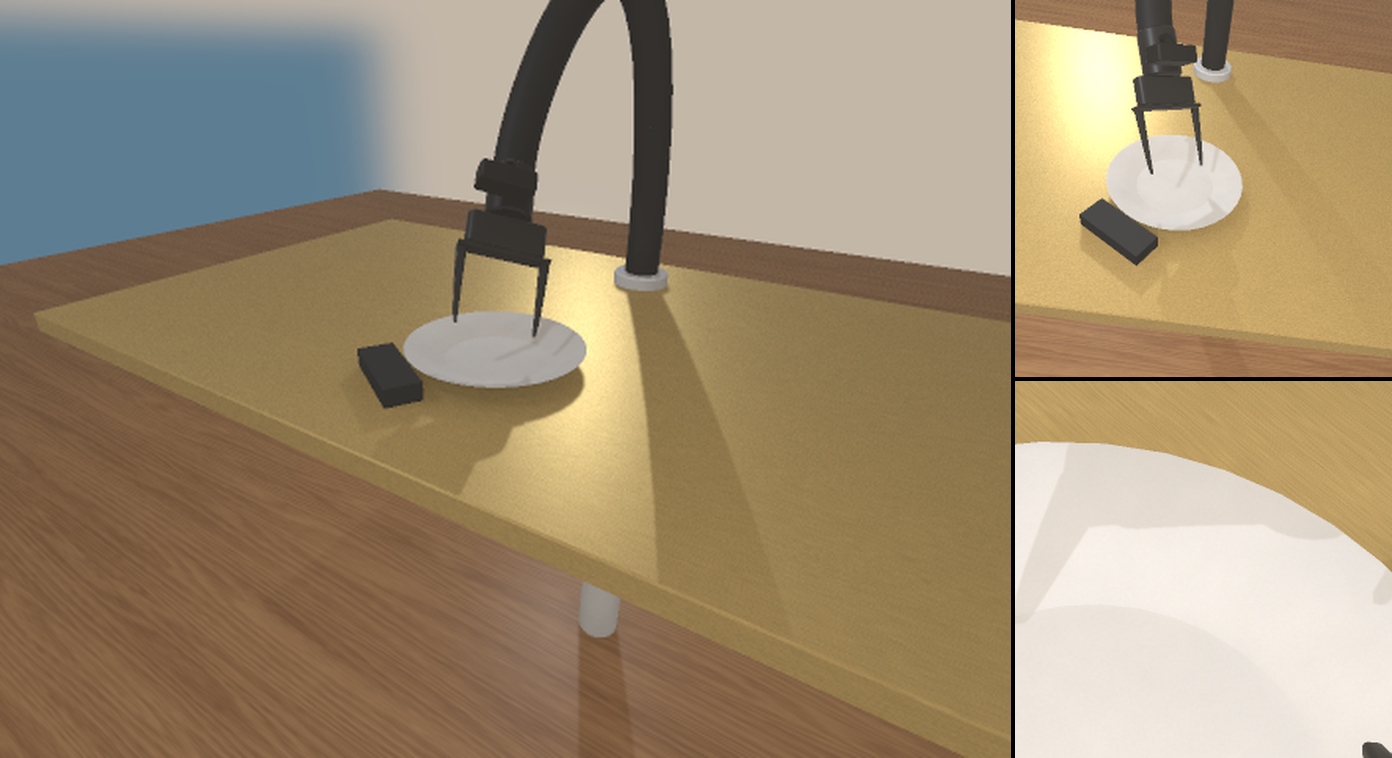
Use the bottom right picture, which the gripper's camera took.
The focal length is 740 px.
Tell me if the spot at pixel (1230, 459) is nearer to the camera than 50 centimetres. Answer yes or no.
yes

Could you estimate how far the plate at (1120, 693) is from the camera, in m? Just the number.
0.203

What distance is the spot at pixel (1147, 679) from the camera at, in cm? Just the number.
20.7

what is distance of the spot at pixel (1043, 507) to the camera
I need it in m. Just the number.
0.219

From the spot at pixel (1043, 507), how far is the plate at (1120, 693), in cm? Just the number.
6.0

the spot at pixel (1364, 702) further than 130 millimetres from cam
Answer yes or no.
yes

